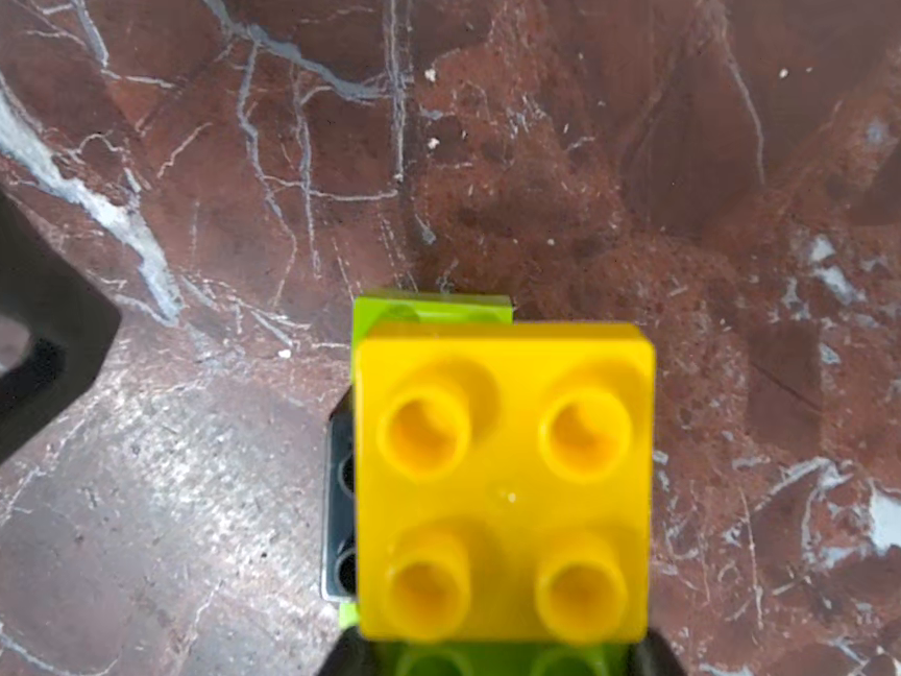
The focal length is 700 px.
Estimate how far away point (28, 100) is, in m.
0.173
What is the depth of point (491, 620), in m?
0.076
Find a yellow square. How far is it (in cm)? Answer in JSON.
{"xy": [501, 478], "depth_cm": 7.5}
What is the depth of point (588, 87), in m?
0.175
